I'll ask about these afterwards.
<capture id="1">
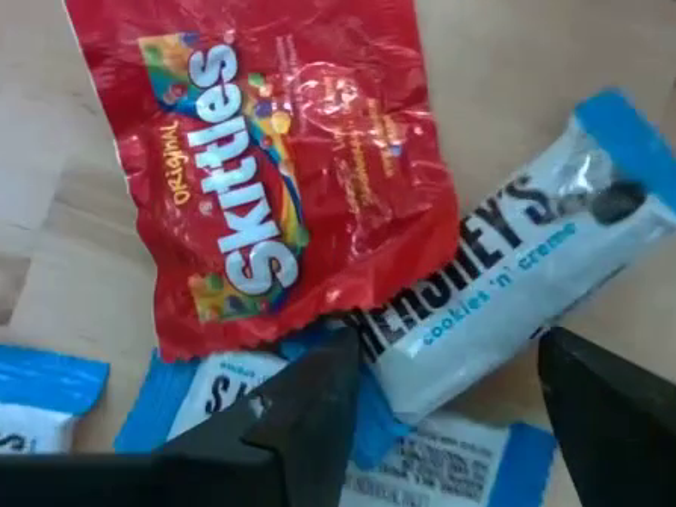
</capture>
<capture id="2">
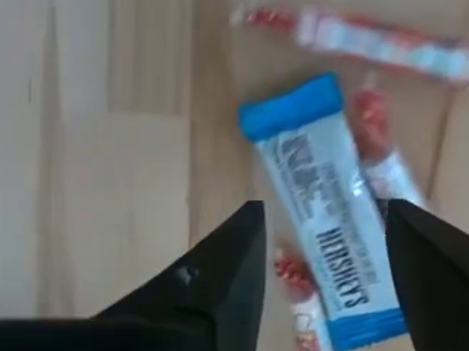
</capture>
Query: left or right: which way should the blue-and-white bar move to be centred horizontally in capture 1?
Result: left
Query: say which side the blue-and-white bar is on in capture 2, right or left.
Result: right
